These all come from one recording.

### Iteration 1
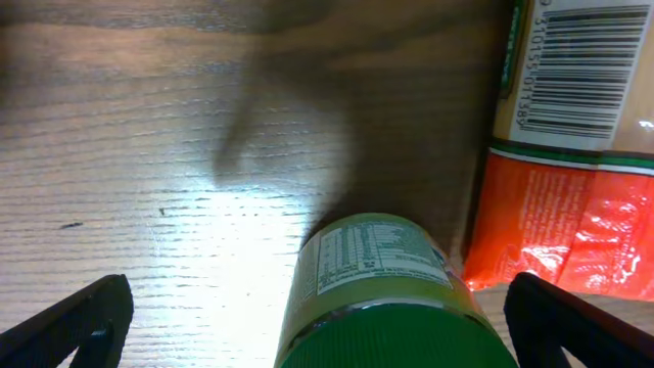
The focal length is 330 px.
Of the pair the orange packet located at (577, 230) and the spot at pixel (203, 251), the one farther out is the spot at pixel (203, 251).
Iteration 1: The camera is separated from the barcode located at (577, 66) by 9.5 cm.
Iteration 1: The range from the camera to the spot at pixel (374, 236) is 11.7 cm.

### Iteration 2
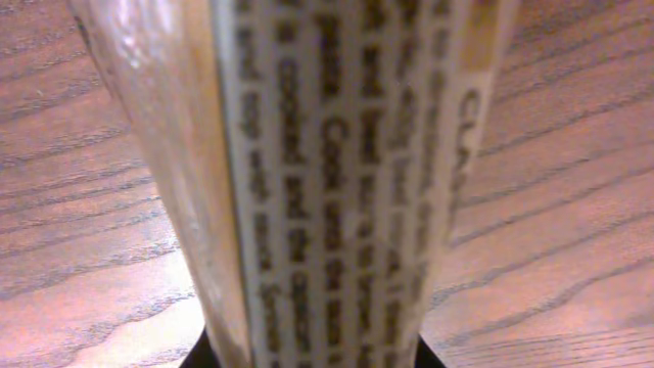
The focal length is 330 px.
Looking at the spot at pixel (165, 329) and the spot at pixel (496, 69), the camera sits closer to the spot at pixel (496, 69).
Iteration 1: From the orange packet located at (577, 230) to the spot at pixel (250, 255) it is 12.2 cm.
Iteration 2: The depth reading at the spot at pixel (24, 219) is 10.4 cm.
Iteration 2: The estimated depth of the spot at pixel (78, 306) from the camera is 12.1 cm.
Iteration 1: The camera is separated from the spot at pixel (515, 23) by 10.9 cm.
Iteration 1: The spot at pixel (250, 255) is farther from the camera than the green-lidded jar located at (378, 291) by 6.3 cm.
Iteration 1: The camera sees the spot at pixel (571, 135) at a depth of 9.9 cm.
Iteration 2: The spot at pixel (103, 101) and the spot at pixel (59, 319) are 9.1 cm apart.
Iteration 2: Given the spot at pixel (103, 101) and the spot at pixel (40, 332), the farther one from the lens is the spot at pixel (40, 332).
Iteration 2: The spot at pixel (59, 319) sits 12.4 cm from the camera.
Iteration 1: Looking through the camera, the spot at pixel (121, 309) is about 9.0 cm away.
